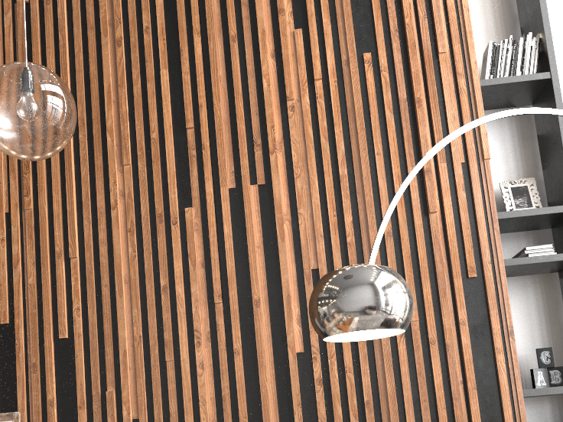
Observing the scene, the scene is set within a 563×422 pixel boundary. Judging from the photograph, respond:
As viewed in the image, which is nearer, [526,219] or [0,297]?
[0,297]

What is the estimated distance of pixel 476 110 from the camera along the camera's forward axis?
157 inches

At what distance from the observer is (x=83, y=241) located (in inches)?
151

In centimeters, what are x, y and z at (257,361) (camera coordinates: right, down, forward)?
(-13, 82, 359)

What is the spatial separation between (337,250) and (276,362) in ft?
2.33

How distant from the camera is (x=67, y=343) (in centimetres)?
366

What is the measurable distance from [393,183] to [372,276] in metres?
1.99

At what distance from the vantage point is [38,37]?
13.9ft

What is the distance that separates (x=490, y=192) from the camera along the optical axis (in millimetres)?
3823

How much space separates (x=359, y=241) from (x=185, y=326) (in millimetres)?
1077

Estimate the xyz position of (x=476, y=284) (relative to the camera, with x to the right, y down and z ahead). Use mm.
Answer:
(1061, 400, 3679)

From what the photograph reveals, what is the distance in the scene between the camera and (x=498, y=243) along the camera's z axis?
3729 millimetres

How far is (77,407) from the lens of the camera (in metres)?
3.54

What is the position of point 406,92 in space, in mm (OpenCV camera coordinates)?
(712, -657, 4046)

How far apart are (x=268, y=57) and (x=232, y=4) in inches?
15.6

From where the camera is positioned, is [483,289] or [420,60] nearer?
[483,289]

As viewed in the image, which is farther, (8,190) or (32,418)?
(8,190)

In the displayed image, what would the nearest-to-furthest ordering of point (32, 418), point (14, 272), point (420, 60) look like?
point (32, 418), point (14, 272), point (420, 60)

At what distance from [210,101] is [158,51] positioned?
45cm

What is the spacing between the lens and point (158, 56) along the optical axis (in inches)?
165

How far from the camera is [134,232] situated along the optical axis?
3825mm

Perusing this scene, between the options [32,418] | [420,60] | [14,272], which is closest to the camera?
[32,418]

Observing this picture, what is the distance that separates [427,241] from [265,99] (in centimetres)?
123
